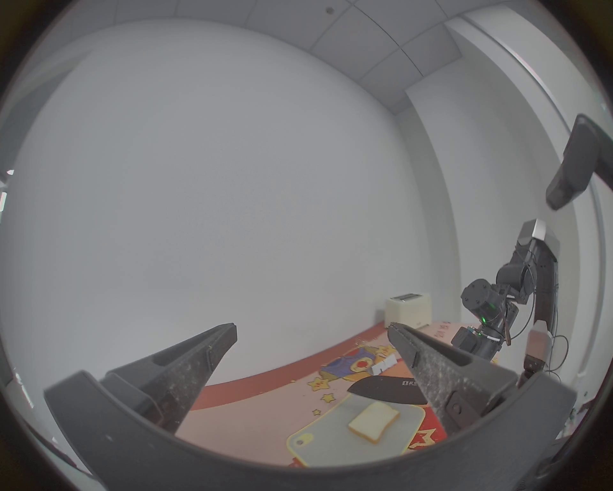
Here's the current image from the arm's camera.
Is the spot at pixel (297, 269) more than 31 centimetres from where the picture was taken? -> yes
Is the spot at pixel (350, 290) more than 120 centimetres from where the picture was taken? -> no
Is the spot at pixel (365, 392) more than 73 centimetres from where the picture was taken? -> no
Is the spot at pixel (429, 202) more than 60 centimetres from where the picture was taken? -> yes
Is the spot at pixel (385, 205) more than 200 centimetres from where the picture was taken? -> no
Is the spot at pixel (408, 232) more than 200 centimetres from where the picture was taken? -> no
